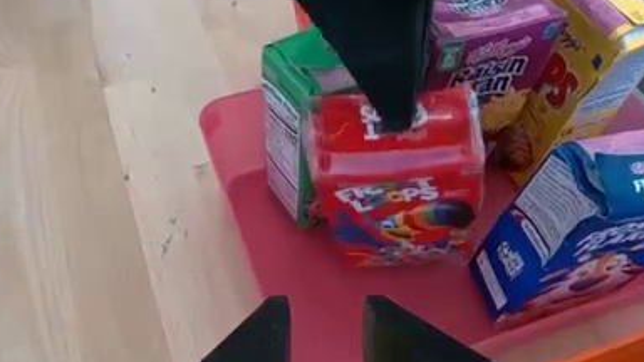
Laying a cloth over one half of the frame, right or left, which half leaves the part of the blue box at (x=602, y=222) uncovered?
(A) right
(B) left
(B) left
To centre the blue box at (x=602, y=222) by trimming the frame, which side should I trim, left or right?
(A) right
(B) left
(B) left
